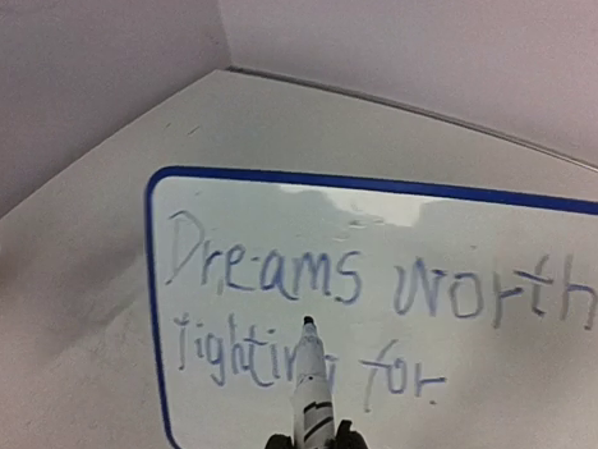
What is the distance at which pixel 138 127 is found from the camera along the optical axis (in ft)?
2.38

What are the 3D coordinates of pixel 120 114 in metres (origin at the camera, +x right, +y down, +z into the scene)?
(-0.330, -0.203, 0.755)

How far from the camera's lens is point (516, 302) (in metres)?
0.19

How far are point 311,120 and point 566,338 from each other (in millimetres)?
517

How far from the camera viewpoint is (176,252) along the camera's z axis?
24.7 centimetres

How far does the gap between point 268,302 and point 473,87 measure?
0.48 meters

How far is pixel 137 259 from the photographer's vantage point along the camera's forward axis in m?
0.48

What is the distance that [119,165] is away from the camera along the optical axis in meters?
0.64

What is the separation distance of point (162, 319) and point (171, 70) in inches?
26.54

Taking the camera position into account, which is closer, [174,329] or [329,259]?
[329,259]

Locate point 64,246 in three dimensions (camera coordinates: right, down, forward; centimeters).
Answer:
(-30.8, 2.8, 52.3)

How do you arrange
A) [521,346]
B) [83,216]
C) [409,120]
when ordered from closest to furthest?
[521,346] < [83,216] < [409,120]

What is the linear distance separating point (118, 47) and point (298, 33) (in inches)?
12.60

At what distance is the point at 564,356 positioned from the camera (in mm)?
183

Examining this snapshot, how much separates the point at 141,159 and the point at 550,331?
60.7 centimetres

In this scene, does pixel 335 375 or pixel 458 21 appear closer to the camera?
pixel 335 375

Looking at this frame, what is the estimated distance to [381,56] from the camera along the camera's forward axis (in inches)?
25.12

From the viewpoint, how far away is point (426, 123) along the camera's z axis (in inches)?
23.39

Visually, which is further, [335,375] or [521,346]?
[335,375]

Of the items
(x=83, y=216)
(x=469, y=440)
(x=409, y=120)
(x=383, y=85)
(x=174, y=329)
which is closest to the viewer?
(x=469, y=440)

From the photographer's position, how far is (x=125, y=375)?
0.37 meters

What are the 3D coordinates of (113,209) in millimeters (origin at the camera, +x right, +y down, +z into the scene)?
(-252, -21, 563)

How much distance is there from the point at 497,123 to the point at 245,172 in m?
0.48
